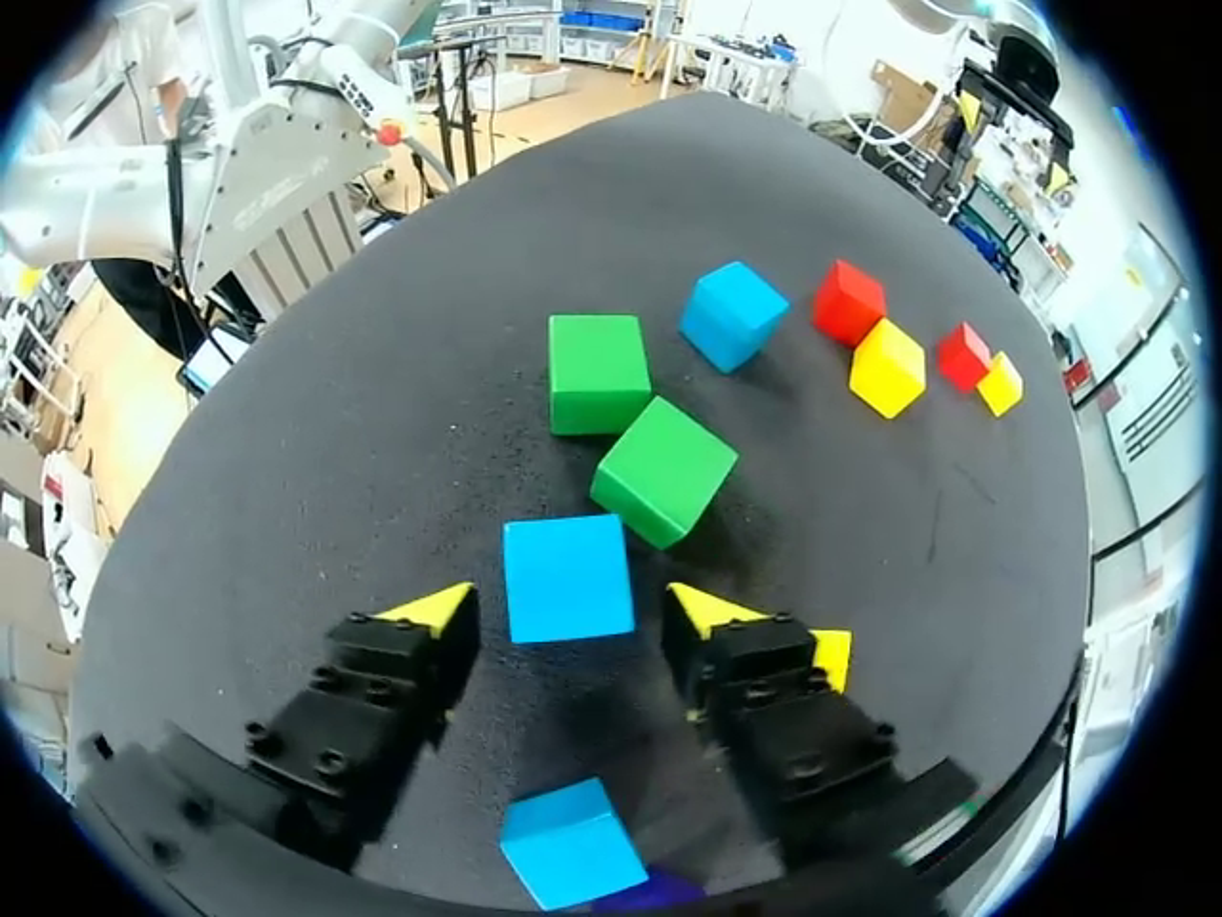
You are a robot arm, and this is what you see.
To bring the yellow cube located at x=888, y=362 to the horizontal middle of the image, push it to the left.
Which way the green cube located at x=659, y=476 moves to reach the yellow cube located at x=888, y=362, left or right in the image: right.
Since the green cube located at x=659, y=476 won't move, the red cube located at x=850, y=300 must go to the left in the image to meet it.
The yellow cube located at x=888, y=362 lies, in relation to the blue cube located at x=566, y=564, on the right side of it in the image.
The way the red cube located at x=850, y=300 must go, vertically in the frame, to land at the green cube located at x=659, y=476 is down.
